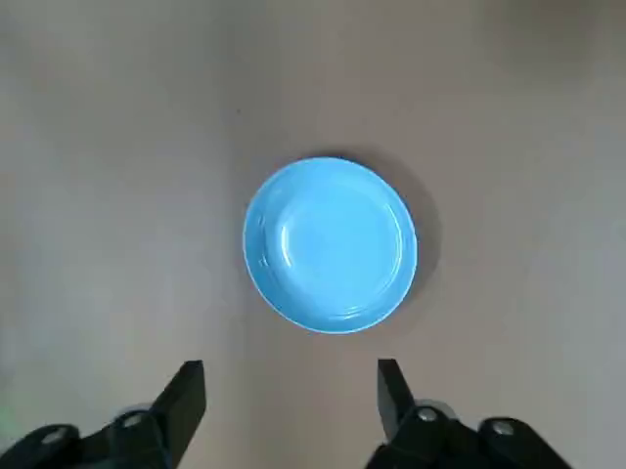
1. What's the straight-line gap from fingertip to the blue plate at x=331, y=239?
Around 27.2 cm.
